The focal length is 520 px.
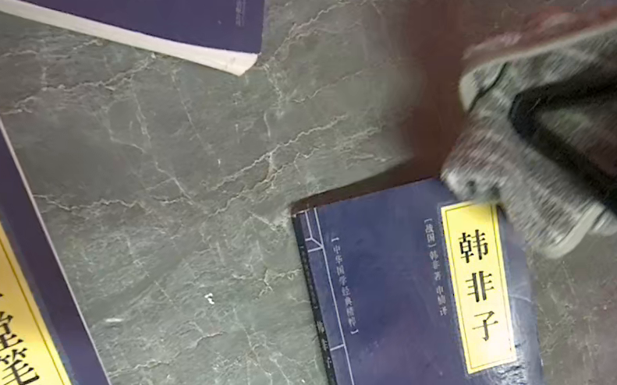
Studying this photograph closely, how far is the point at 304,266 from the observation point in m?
0.27

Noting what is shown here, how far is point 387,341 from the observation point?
289mm

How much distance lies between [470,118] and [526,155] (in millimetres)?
33

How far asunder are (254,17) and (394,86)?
0.11 m

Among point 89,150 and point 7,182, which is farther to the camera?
point 89,150

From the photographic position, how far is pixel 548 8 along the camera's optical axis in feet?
1.44

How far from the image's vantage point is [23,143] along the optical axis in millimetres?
207

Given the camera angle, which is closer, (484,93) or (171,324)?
(171,324)

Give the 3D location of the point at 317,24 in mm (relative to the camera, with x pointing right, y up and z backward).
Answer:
(2, 84, -311)

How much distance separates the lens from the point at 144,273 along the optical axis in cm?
22.7

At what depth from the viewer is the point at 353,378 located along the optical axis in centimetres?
27.3

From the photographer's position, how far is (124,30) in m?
0.23

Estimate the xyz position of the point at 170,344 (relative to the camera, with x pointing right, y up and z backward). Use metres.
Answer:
(-0.063, -0.065, -0.228)

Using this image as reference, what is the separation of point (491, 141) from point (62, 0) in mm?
216

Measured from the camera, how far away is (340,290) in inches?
10.95

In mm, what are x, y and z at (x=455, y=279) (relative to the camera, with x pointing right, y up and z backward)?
(81, -49, -319)

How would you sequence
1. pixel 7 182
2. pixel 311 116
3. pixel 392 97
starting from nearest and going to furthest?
pixel 7 182
pixel 311 116
pixel 392 97

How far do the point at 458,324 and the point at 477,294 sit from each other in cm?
2.1

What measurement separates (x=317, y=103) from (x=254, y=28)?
0.06 m

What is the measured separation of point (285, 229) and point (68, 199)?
0.11m

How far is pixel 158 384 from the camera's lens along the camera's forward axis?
0.22 m

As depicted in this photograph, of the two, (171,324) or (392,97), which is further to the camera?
(392,97)

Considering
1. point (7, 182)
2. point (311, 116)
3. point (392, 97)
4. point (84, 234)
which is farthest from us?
point (392, 97)
